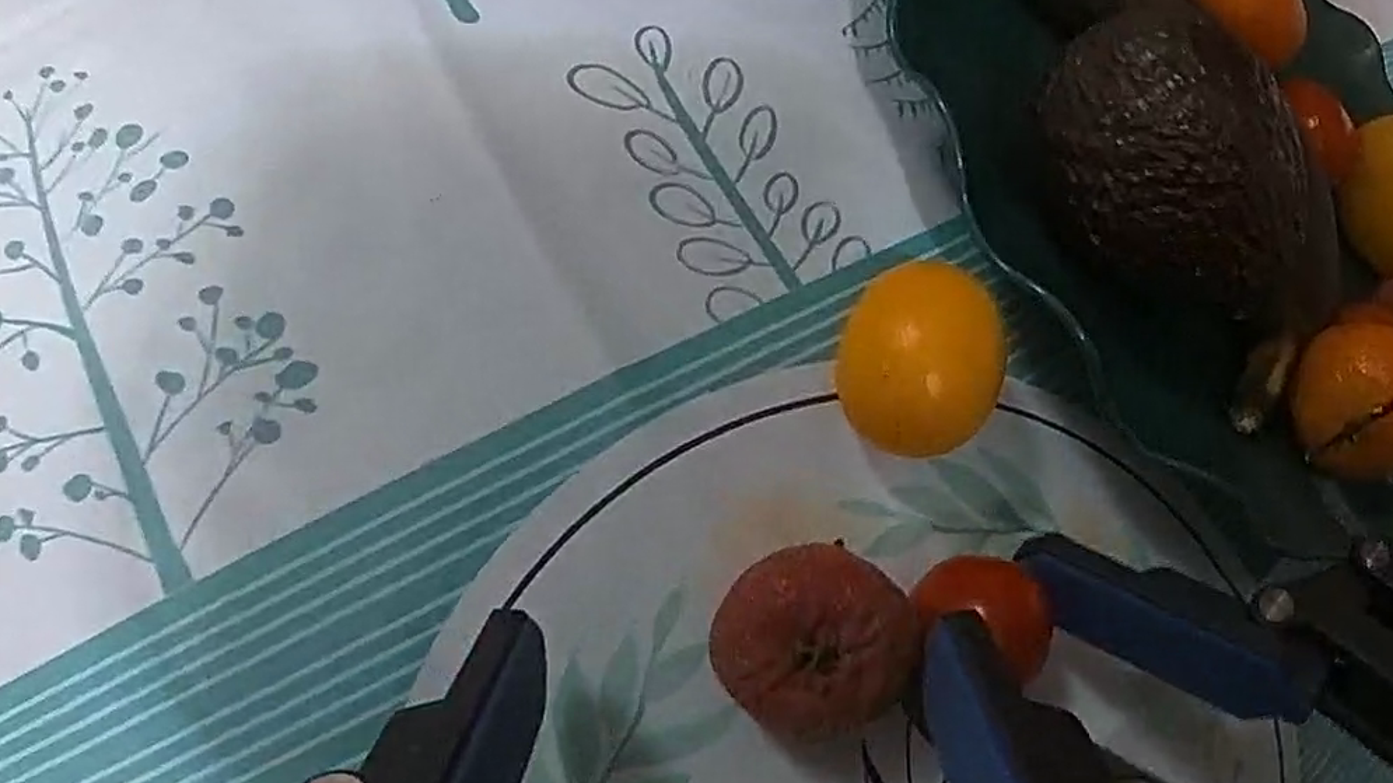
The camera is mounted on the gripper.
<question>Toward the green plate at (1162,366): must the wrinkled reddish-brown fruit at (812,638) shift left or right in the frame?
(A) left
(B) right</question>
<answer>B</answer>
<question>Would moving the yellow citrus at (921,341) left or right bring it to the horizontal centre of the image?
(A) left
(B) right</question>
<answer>A</answer>
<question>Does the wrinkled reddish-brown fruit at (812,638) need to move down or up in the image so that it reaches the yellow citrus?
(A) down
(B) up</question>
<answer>B</answer>
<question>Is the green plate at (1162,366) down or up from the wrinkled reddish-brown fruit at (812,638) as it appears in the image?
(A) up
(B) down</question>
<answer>A</answer>
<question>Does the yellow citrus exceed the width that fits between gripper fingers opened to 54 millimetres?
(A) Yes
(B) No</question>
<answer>B</answer>
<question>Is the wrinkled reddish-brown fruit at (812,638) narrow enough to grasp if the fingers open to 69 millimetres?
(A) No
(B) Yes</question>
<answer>B</answer>
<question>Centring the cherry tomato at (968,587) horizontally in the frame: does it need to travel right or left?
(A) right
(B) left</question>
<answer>B</answer>
